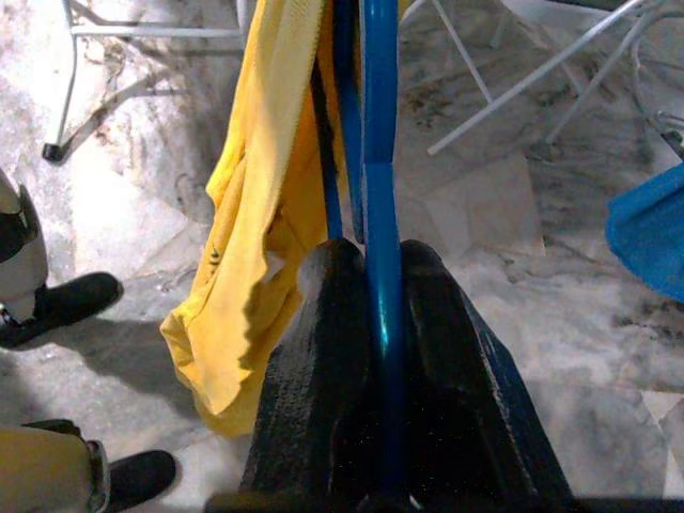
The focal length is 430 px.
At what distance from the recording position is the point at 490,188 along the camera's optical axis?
108.8 centimetres

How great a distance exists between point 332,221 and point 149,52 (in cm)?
106.1

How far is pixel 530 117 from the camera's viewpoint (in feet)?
4.114

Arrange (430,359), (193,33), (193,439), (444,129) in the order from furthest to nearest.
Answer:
(444,129) → (193,33) → (193,439) → (430,359)

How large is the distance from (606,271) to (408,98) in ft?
2.184

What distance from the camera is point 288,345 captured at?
6.7 centimetres

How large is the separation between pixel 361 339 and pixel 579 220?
1.225m

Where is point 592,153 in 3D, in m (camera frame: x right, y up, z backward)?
(0.729, 0.289, -1.251)

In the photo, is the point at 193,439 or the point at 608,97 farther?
the point at 608,97

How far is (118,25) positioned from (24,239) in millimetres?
775

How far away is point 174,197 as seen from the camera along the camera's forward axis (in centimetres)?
85.2

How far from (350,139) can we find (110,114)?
0.951m

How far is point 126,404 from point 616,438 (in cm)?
93.2

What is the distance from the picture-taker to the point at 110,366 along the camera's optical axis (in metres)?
0.699

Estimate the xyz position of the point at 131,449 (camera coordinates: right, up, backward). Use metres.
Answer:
(-0.321, -0.301, -0.662)

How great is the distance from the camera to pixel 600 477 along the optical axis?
83.9cm

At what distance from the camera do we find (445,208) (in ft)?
3.351

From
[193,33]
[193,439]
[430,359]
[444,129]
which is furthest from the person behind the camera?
[444,129]

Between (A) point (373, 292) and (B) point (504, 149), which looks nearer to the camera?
(A) point (373, 292)

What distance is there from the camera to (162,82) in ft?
3.151

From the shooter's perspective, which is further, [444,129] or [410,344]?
[444,129]

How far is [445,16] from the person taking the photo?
1082 millimetres

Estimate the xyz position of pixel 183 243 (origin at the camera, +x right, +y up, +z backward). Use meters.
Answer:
(-0.298, 0.018, -0.818)
